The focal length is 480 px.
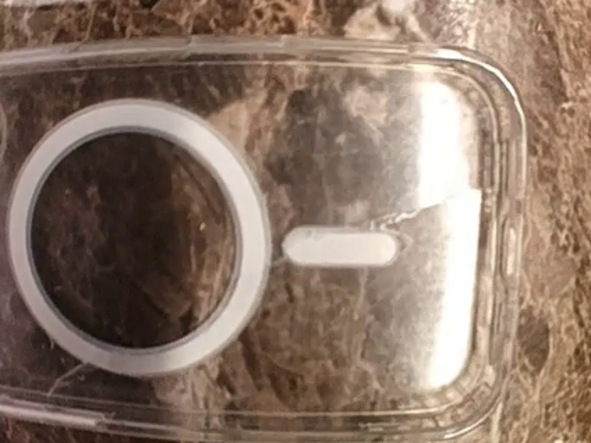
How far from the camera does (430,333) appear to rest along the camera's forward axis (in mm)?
93

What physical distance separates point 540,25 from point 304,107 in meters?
0.055

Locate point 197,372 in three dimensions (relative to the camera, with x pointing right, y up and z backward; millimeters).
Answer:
(-20, -31, -94)

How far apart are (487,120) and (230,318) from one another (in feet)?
0.212

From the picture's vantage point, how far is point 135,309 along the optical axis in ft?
0.303

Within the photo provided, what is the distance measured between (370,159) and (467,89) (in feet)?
0.082

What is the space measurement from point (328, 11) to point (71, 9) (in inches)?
2.14

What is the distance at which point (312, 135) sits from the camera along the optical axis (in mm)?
90

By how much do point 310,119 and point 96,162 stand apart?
0.142 feet

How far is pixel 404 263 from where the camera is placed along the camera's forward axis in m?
0.092

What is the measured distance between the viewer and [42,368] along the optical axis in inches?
3.68

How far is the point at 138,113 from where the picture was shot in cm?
8.9

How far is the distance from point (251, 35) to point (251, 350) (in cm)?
6.2

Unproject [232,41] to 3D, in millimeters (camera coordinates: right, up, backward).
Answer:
(-12, 35, -88)

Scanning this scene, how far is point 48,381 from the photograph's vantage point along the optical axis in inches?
3.69

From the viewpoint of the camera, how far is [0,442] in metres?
0.095

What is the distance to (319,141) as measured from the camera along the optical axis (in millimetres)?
90

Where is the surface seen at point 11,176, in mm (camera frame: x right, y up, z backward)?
(-61, 9, -90)
